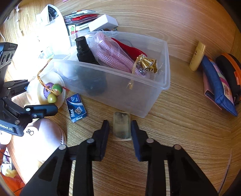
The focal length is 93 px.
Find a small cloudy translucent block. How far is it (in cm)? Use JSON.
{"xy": [121, 126], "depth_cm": 11.8}
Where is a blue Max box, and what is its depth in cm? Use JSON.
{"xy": [76, 108], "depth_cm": 13.7}
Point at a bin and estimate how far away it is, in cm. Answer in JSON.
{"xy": [165, 71], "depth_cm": 8.6}
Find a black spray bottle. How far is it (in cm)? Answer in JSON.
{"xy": [83, 49], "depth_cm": 10.0}
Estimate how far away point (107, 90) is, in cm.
11.5
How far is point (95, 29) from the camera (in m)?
0.227
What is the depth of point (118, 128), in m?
0.117
